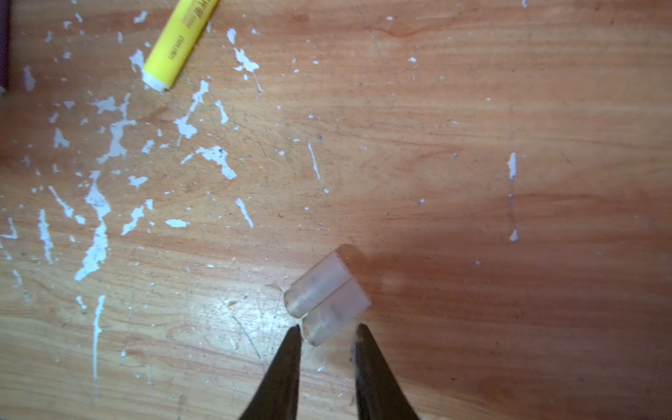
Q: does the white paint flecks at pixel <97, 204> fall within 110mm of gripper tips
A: no
